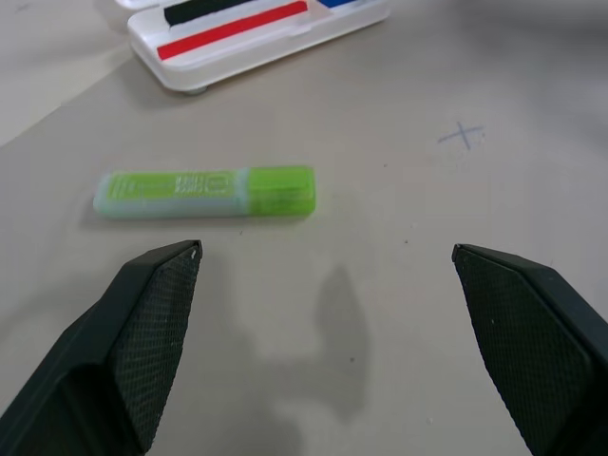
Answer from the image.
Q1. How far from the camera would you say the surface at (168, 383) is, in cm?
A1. approximately 7.9 centimeters

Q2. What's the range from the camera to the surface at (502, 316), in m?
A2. approximately 0.080 meters

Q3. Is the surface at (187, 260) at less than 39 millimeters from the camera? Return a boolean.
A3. false

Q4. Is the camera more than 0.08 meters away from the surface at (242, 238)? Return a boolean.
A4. true

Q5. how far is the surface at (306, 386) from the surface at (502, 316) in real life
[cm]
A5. approximately 8.6 centimeters

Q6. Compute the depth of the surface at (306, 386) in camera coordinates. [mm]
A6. approximately 143 millimeters

